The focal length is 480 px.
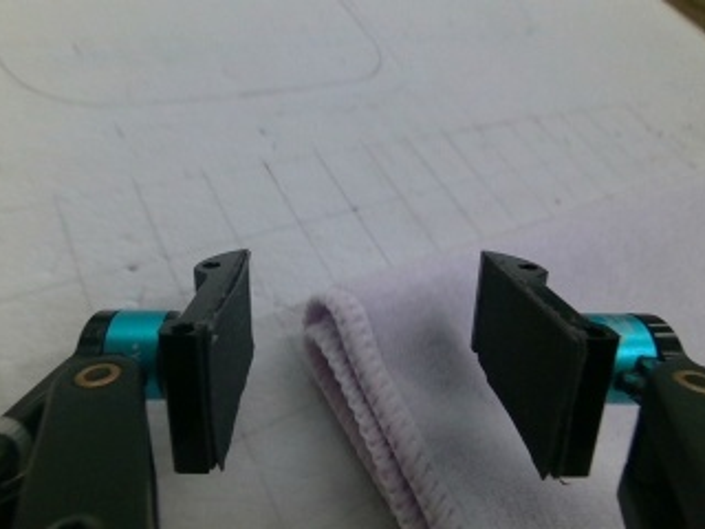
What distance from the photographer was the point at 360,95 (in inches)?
7.26

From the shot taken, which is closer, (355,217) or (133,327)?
(133,327)

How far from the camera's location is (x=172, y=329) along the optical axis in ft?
0.22

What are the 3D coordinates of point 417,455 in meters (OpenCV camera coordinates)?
(0.011, 0.033, 0.083)

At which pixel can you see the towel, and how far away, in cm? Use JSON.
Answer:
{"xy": [468, 375], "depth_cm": 10.8}

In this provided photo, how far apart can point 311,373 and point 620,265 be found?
5.01 inches

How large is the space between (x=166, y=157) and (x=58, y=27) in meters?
0.07

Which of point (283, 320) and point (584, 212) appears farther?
point (584, 212)

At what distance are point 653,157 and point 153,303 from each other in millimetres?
240

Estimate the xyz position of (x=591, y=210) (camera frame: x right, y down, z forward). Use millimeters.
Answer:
(92, -21, 191)

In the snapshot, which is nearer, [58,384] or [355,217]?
[58,384]

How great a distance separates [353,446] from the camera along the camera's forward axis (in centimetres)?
10.7

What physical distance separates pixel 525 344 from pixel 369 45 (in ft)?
0.55

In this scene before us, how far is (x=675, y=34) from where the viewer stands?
14.61 inches

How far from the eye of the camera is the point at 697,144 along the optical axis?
267 mm

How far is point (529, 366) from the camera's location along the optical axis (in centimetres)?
8.3

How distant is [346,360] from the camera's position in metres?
0.10

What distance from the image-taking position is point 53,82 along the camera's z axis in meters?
0.14
